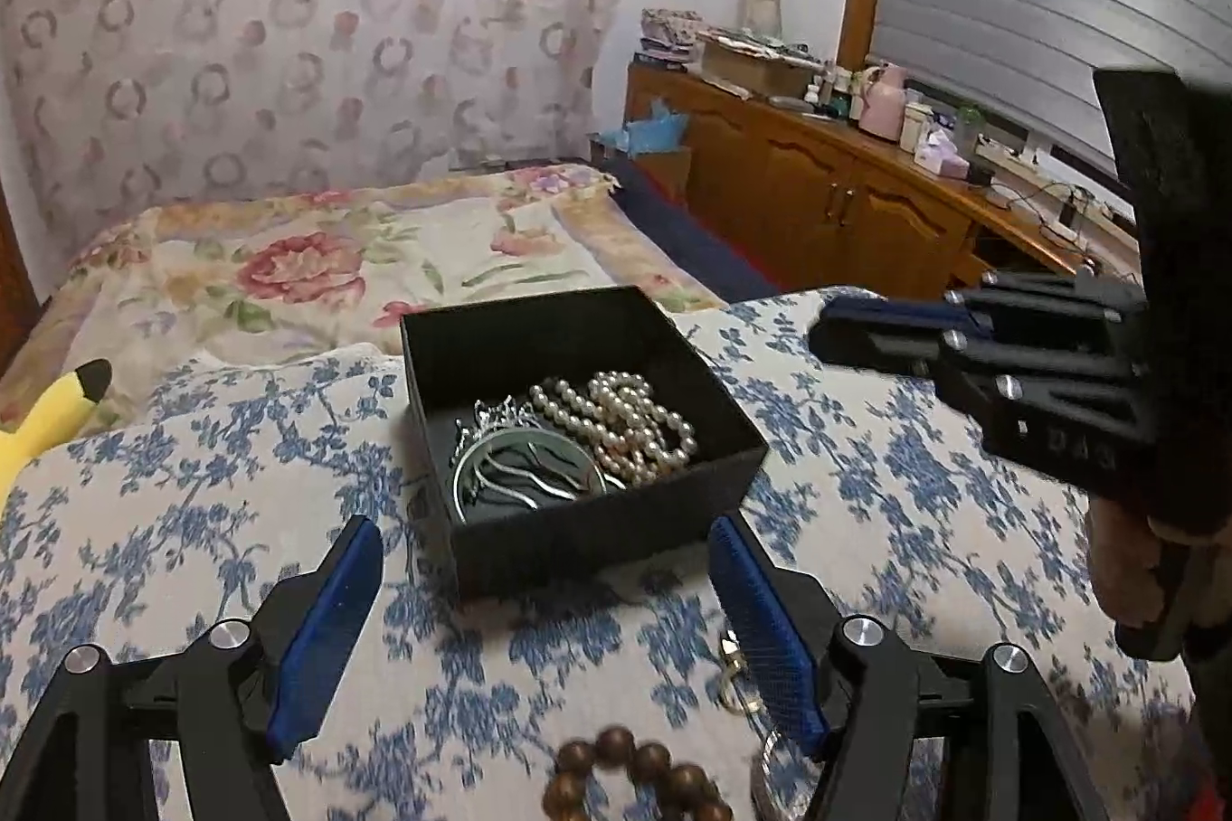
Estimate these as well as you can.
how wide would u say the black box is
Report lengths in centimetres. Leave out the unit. 14.1
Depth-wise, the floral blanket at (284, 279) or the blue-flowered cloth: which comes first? blue-flowered cloth
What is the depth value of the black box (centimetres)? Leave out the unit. 28.5
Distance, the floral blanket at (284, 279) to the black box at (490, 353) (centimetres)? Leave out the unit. 81.4
